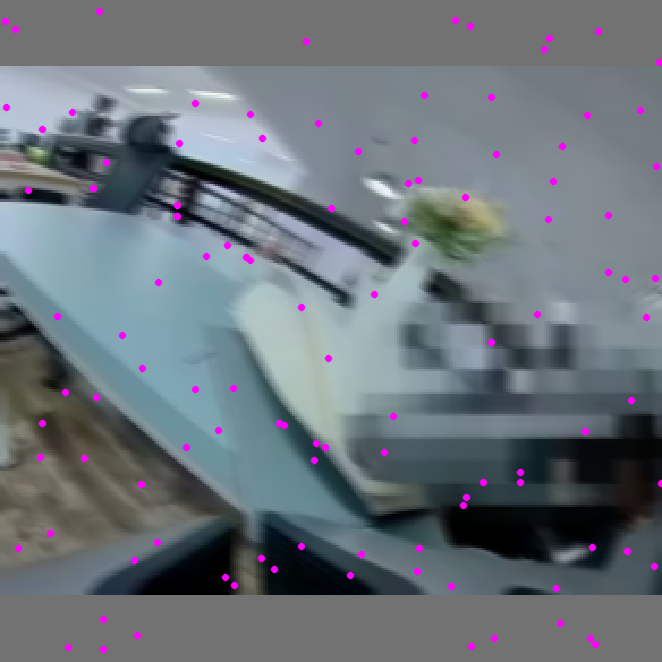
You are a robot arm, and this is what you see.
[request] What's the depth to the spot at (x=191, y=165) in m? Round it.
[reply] Roughly 1.03 metres.
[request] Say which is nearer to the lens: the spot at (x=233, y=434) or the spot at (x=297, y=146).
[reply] The spot at (x=233, y=434).
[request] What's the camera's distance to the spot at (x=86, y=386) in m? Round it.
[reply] Around 0.84 metres.
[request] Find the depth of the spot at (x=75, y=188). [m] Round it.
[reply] The camera is 1.00 metres from the spot at (x=75, y=188).
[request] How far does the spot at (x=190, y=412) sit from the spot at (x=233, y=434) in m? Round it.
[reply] Looks like 0.03 metres.
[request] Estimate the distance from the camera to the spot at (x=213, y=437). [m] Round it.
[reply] The spot at (x=213, y=437) sits about 0.14 metres away.
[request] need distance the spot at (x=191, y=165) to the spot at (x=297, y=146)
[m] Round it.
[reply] The distance is about 3.79 metres.
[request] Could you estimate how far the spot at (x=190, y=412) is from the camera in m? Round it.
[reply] It's roughly 0.14 metres from the lens.
